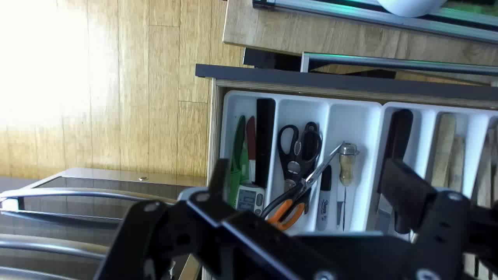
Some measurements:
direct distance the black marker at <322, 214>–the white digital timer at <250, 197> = 15.0 centimeters
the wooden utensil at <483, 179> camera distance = 52.9 centimeters
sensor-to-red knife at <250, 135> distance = 56.1 centimeters
